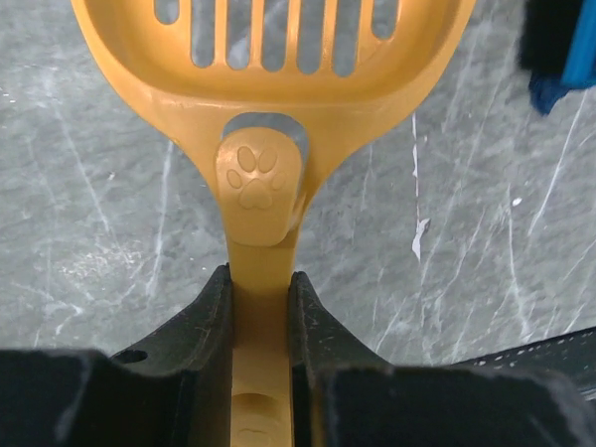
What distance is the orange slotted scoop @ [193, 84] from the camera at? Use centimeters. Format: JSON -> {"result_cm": 11.5}
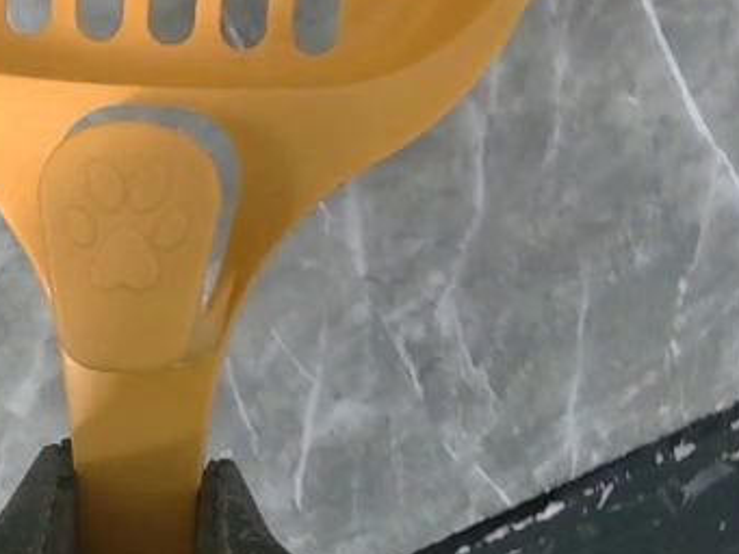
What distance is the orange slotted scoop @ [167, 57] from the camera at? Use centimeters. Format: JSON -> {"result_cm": 12.1}
